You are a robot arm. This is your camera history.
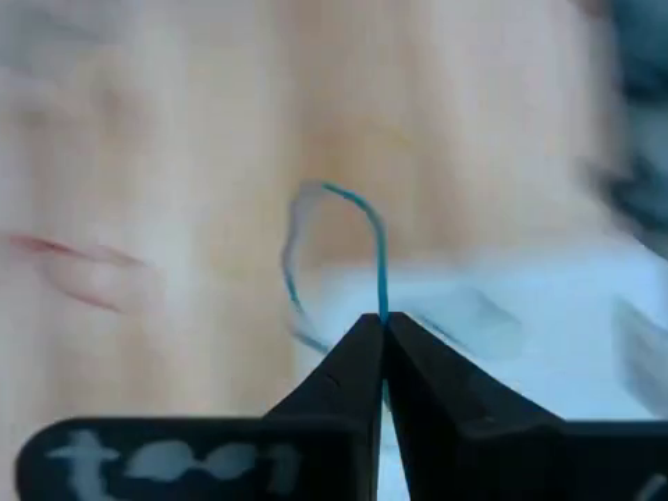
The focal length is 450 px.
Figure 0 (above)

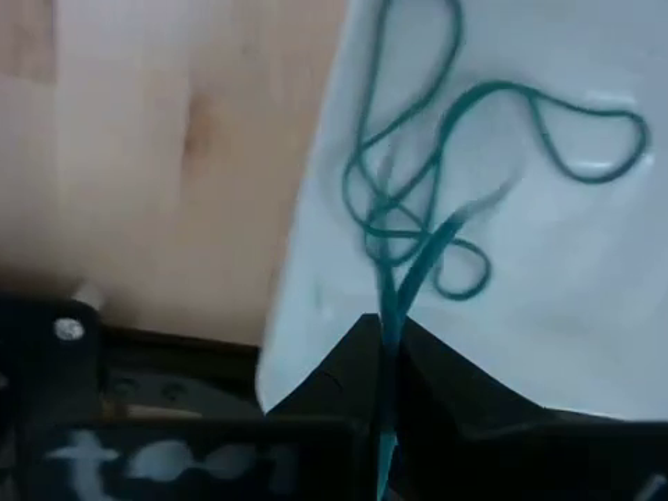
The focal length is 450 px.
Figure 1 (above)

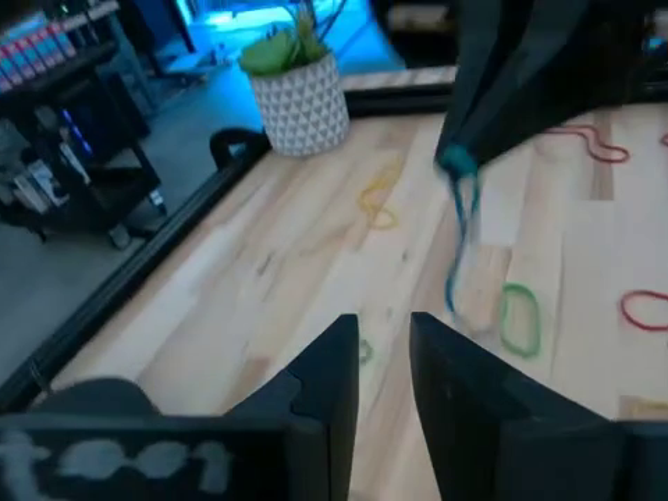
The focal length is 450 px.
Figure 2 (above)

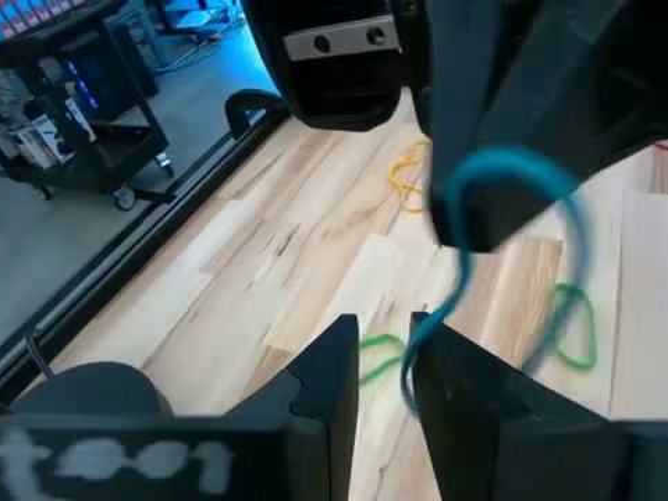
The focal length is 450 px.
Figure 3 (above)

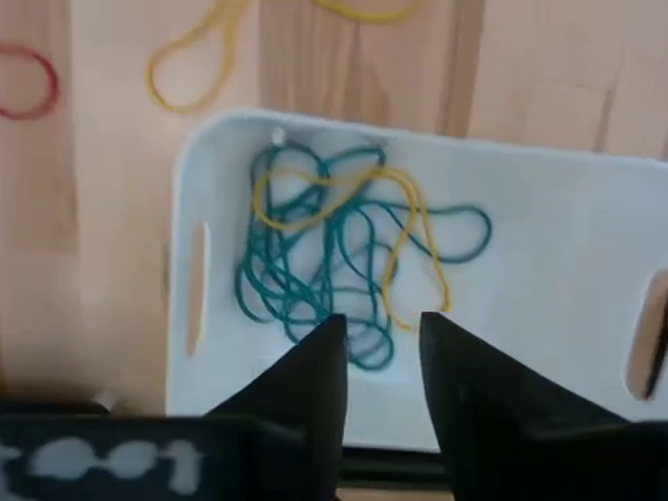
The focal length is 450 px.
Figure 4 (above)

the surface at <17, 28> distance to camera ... 21.5 cm
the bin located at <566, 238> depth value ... 23.5 cm
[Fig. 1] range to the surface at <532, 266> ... 20.1 cm
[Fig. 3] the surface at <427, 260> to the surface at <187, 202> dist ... 30.4 cm
